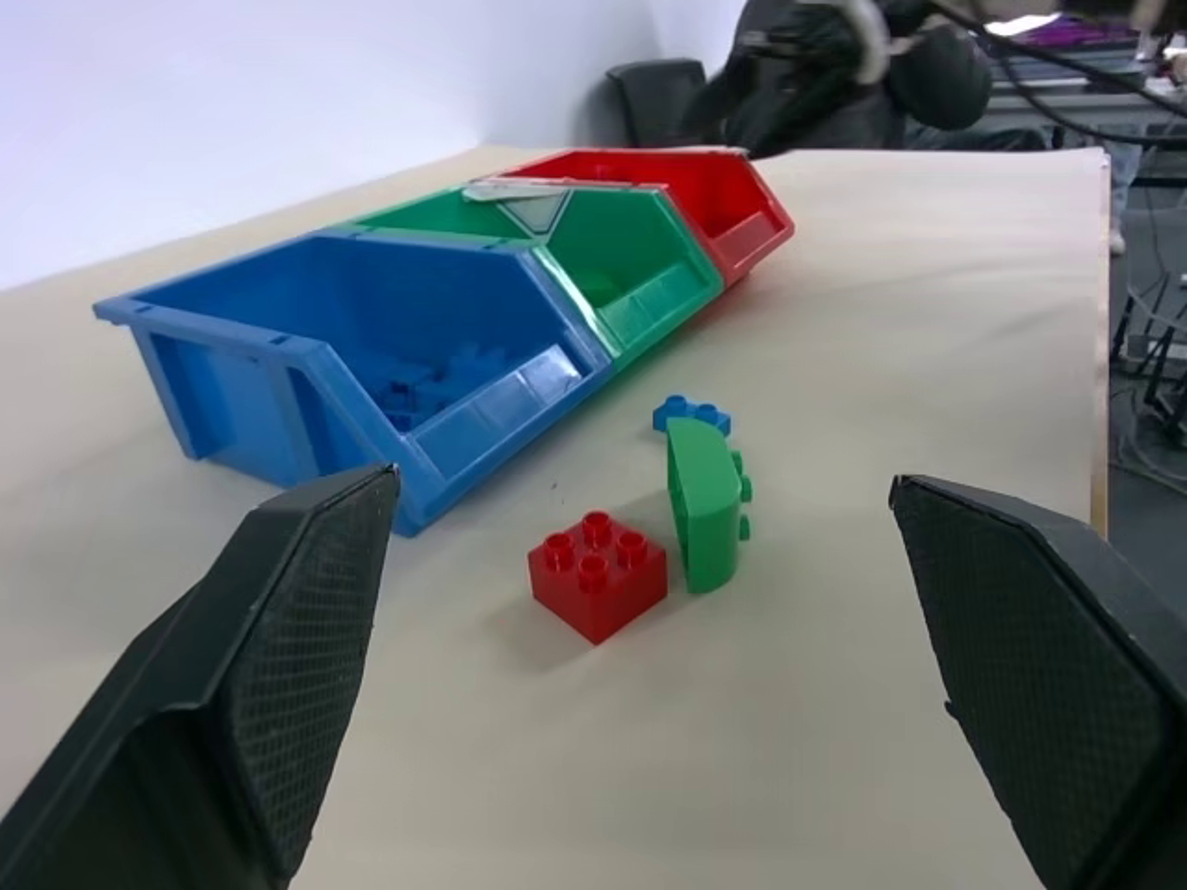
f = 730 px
If a line-scan sensor read this frame column by column starting from the left edge, which would it capture first, the blue block located at column 293, row 356 or the red block located at column 596, row 573?
A. the blue block B. the red block
A
If the green block located at column 711, row 490 and the blue block located at column 293, row 356 swapped places, which one would move leftward in the picture, the blue block located at column 293, row 356 or the green block located at column 711, row 490?
A. the green block B. the blue block
A
If this photo were rotated 180 degrees, which would then sit nearer the bottom edge, the red block located at column 596, row 573 or the blue block located at column 293, row 356?
A. the blue block B. the red block
A
